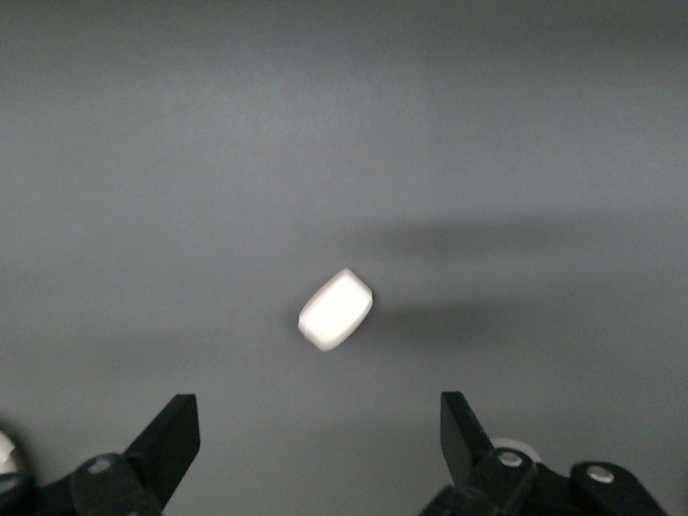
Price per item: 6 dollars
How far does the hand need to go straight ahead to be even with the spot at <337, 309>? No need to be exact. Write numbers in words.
nineteen centimetres
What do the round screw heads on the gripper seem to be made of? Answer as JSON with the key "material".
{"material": "metal"}
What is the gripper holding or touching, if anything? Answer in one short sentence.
The gripper isn't holding anything.
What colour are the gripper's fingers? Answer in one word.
Black
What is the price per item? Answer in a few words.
6 dollars
